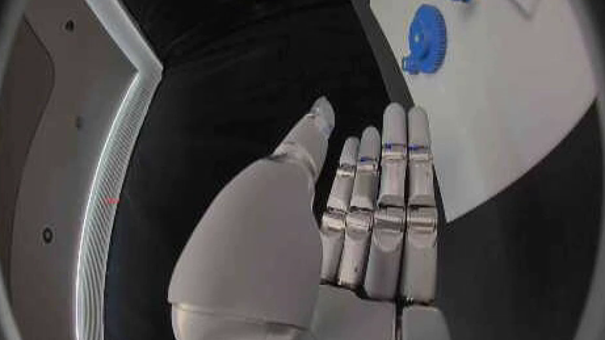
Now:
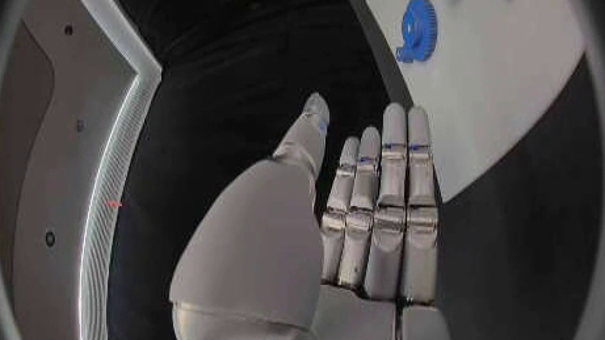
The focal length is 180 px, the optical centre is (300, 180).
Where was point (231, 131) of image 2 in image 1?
[231, 133]
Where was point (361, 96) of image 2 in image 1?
[363, 102]
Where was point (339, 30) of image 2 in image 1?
[341, 34]
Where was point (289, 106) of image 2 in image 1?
[290, 110]
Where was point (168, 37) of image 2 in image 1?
[170, 35]
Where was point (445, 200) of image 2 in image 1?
[448, 219]
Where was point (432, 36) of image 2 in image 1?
[441, 48]
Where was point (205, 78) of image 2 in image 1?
[206, 78]
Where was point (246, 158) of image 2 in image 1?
[245, 161]
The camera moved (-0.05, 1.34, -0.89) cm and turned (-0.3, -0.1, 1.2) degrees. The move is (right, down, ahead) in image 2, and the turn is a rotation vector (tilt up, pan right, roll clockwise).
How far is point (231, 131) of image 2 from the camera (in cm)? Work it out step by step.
Same point in image 1: (231, 133)
Lens distortion: too large to triangulate
Depth ≈ 87.0 cm
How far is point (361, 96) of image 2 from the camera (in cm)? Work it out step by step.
Same point in image 1: (363, 102)
Lens distortion: too large to triangulate
Depth ≈ 68.6 cm
